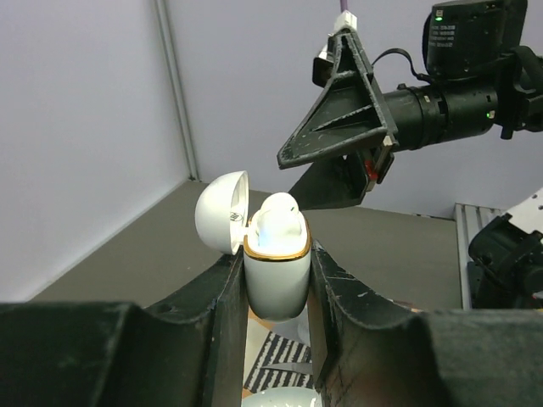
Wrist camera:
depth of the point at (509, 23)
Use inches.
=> roughly 10.6 inches
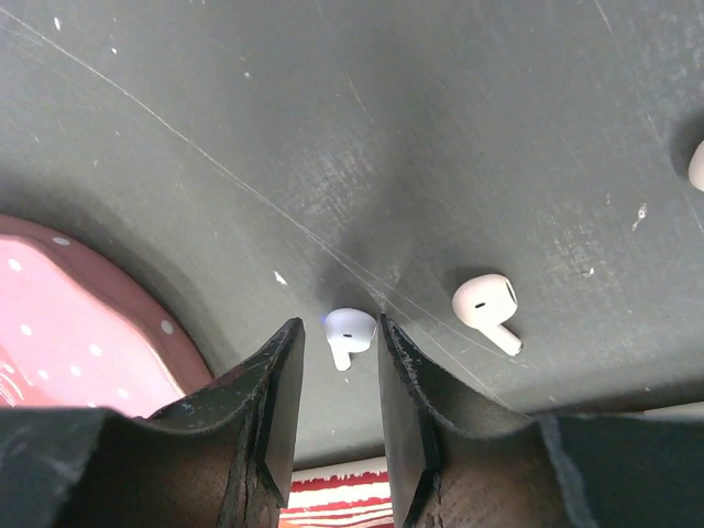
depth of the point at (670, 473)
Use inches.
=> roughly 1.2 inches
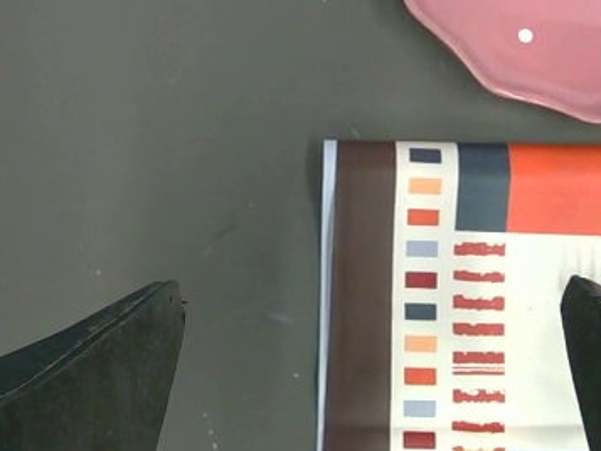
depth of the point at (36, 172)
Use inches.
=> roughly 12.2 inches
